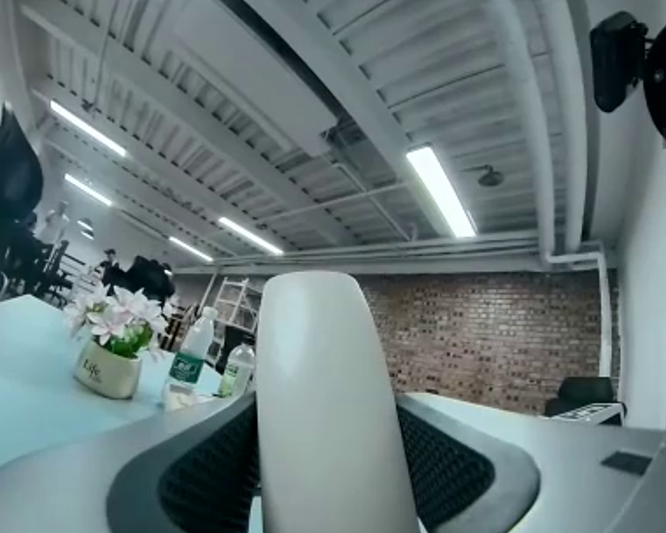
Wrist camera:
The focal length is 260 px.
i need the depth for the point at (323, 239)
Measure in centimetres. 474.8 centimetres.
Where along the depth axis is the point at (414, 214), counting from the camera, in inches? 131.3 inches.
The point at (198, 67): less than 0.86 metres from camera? No.
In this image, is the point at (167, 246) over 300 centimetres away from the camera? Yes.
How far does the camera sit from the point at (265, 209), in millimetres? 4382 millimetres.
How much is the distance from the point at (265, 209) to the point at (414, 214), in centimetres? 246.5 centimetres.
